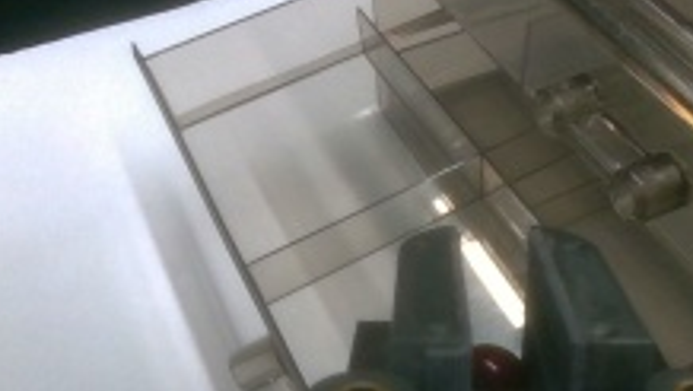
pixel (313, 351) camera range	20.0 centimetres
pixel (462, 52) distance from viewpoint	18.5 centimetres
camera-to-pixel (249, 271) distance	16.3 centimetres
camera-to-pixel (437, 109) distance	20.6 centimetres
